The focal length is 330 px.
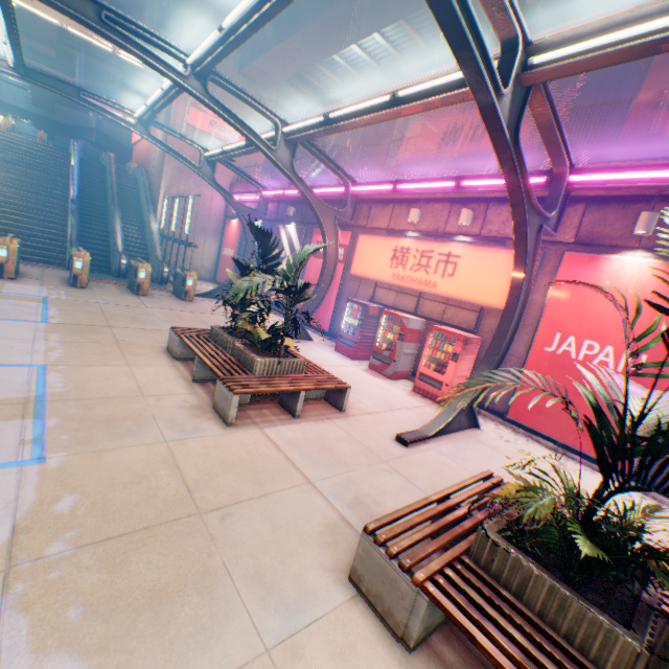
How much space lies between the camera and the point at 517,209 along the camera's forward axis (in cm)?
656

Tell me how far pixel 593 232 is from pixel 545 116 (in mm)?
3122

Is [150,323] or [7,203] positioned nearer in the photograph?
[150,323]

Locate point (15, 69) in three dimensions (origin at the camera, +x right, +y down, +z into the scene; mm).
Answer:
(-10763, -8931, 11273)

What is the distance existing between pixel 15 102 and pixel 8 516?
59.5m

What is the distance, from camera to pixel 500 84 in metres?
4.94

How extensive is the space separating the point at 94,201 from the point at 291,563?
25.0m

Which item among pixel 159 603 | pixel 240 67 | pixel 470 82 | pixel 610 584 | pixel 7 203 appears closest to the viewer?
pixel 159 603

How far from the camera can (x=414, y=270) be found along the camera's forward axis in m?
11.1

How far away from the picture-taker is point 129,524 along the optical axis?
3.27m

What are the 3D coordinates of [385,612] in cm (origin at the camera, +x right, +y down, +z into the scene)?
(44, 240, 290)

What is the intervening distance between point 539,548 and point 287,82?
29431 mm

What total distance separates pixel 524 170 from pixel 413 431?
5308mm

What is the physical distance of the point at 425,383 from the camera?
9.62 m

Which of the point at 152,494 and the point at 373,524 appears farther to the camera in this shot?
the point at 152,494

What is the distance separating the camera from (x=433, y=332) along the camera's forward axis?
970 centimetres

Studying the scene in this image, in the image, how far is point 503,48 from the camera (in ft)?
16.7

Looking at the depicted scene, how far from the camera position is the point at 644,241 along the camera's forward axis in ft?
23.1

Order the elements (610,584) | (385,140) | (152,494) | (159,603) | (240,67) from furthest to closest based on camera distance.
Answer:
1. (385,140)
2. (240,67)
3. (152,494)
4. (610,584)
5. (159,603)

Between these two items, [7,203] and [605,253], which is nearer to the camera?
[605,253]

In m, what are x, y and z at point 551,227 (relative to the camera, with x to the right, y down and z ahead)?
(4.95, -2.45, 7.64)

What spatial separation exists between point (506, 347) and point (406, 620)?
260 inches

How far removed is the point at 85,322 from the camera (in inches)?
351
